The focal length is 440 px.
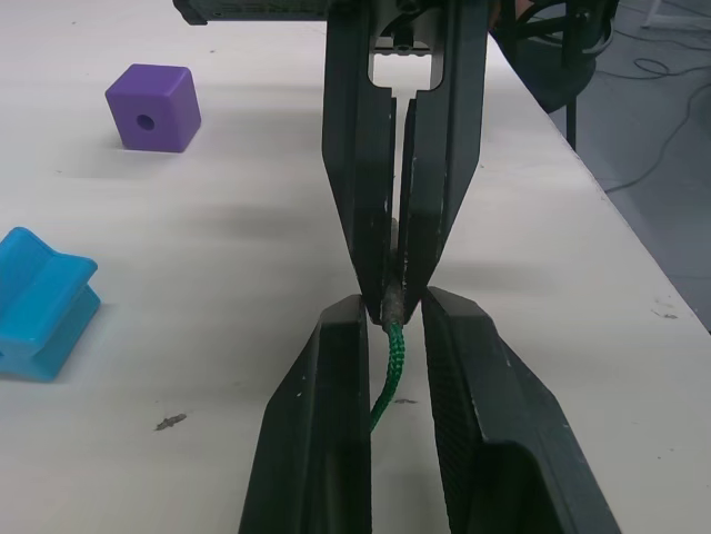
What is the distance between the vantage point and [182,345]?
12.4 centimetres

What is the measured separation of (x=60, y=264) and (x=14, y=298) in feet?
0.044

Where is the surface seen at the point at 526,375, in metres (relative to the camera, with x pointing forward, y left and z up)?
(0.069, -0.027, -0.017)

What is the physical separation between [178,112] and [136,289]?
3.39 inches

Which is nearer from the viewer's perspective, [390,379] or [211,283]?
[390,379]

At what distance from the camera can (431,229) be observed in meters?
0.091

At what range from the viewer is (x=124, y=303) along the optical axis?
13.4 cm

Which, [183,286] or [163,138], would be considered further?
[163,138]

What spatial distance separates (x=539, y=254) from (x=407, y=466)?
0.102 m

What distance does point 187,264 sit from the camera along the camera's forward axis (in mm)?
146

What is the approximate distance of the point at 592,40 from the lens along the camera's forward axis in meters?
0.830

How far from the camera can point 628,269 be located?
0.157 metres

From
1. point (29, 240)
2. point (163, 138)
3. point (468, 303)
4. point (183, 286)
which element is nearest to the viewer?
point (468, 303)

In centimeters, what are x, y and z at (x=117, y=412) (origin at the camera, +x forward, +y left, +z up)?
(10.9, 6.0, -3.7)

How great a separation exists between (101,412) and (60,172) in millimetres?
119

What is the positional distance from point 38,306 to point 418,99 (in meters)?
0.102

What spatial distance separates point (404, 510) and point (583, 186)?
0.166 m

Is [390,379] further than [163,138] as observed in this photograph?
No

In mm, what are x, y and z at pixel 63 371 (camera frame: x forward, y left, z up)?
(117, 79, -28)

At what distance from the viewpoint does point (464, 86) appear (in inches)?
3.59

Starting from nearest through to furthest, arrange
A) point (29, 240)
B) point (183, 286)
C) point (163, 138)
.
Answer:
point (29, 240) → point (183, 286) → point (163, 138)

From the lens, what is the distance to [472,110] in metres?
0.092

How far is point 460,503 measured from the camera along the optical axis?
0.064 metres
